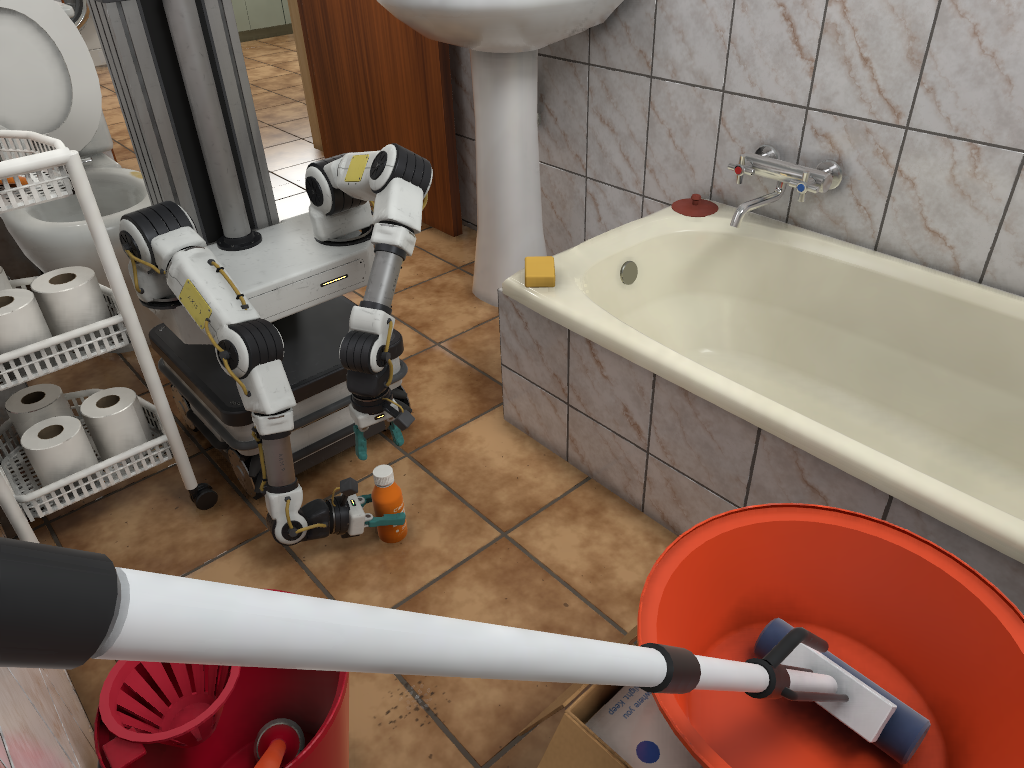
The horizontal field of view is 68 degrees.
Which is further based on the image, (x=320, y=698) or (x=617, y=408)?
(x=617, y=408)

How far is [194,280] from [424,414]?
66.4cm

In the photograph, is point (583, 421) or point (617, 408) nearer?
point (617, 408)

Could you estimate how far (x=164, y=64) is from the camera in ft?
4.47

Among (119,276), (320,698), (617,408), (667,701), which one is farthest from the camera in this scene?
(617,408)

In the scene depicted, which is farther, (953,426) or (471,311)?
(471,311)

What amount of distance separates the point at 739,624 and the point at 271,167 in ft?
9.72

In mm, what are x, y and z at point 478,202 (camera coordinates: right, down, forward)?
(-93, -503, 2106)

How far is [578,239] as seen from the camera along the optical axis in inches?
89.34

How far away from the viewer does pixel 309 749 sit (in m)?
0.83

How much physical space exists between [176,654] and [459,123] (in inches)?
97.32

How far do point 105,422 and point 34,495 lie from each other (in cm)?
16.8

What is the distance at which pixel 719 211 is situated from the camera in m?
1.78

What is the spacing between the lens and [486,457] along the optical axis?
1645mm

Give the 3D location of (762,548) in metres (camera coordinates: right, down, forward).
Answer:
(0.300, 0.197, 0.908)

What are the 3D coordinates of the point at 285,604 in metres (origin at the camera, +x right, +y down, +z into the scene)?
(-0.064, 0.062, 0.214)

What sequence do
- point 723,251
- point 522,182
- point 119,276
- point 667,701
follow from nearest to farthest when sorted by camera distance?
1. point 667,701
2. point 119,276
3. point 723,251
4. point 522,182

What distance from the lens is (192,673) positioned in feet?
3.34

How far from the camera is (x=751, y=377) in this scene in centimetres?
177.1

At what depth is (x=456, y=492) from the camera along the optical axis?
5.106 ft

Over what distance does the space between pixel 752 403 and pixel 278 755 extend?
800 millimetres

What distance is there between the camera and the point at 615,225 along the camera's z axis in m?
2.13

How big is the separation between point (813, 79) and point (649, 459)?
84.9 cm
